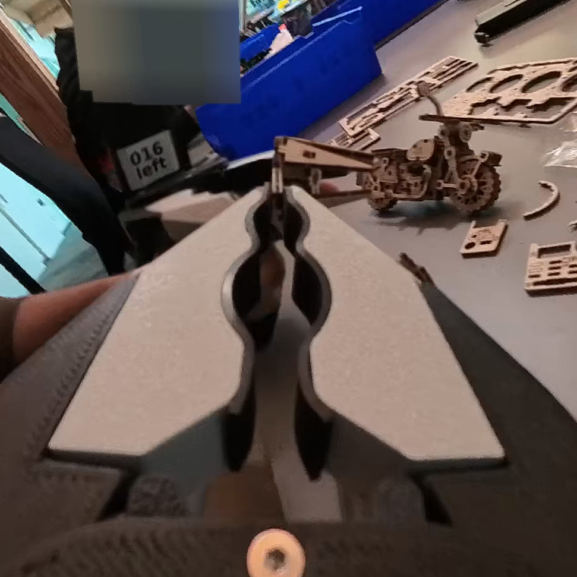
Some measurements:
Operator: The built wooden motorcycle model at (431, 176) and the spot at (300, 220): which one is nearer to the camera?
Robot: the spot at (300, 220)
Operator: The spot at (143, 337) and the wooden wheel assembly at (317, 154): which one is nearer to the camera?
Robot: the spot at (143, 337)
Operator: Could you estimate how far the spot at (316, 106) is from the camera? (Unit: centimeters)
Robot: 71.1 cm
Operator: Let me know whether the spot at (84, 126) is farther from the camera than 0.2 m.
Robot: yes
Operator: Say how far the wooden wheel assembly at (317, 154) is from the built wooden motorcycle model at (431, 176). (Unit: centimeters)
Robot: 15.9 cm
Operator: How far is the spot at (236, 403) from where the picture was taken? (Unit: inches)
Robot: 2.9 in
